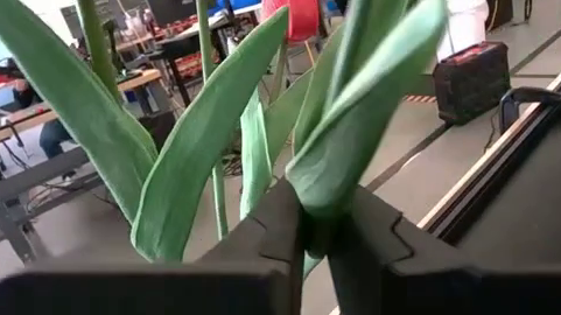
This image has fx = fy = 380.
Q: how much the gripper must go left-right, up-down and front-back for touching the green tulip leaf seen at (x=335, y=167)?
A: right by 0.0 centimetres, up by 2.2 centimetres, back by 3.3 centimetres
